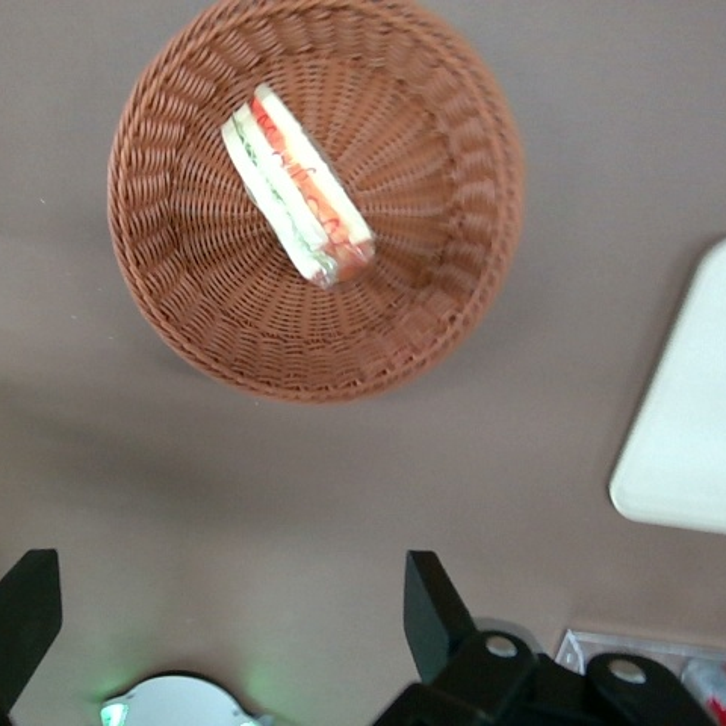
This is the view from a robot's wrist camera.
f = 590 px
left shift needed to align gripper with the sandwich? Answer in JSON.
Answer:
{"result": false}
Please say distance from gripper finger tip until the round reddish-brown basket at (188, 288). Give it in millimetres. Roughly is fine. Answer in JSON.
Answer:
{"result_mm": 346}
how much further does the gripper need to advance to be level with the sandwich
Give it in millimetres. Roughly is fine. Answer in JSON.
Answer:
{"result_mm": 228}
